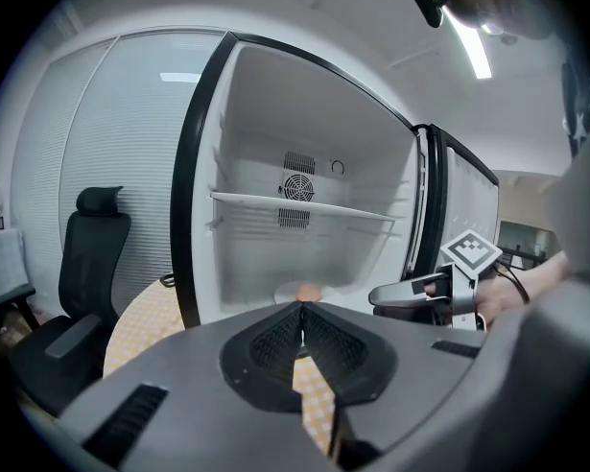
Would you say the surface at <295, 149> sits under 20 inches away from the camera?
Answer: yes
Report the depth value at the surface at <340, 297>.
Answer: 13 inches
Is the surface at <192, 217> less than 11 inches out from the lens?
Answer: yes
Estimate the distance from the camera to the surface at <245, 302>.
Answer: 11 inches
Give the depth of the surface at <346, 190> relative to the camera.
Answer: 17 inches
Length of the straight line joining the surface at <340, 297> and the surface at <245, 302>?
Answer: 9 inches
